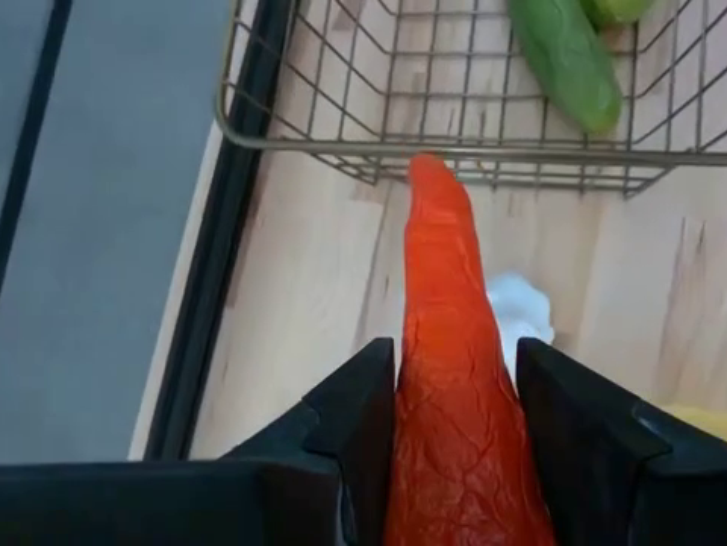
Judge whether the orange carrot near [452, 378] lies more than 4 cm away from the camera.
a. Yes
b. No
a
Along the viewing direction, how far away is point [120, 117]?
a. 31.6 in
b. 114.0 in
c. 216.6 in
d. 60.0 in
d
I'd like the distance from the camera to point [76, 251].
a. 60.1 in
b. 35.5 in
a
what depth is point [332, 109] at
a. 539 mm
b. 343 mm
b
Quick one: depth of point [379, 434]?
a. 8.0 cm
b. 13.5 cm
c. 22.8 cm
a
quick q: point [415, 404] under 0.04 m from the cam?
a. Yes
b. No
b
